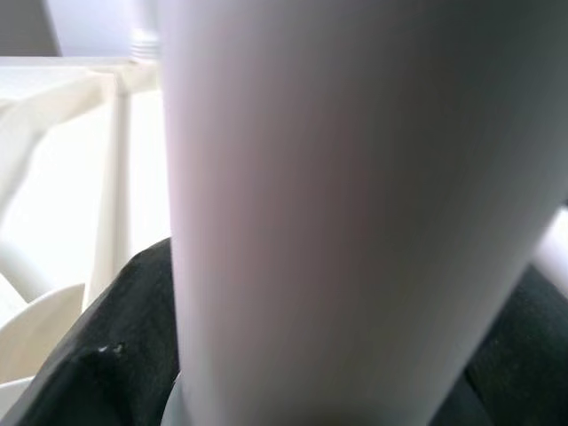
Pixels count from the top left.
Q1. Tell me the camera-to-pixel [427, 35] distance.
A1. 3.9 cm

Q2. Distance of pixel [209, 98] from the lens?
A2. 4.9 cm

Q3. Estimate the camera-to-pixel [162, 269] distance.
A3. 6.5 cm

